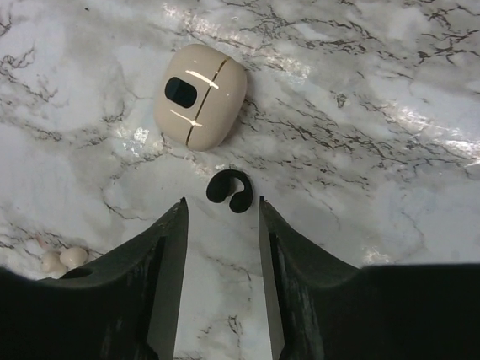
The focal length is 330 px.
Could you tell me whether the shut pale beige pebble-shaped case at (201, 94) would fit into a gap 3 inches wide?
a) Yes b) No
a
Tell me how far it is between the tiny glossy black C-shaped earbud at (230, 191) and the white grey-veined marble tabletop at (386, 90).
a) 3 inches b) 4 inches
b
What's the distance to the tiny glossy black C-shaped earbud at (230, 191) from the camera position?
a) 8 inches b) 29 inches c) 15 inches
a
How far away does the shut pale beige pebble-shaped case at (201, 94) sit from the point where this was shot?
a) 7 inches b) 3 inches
a
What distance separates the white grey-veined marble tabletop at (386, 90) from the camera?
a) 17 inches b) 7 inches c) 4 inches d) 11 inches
b
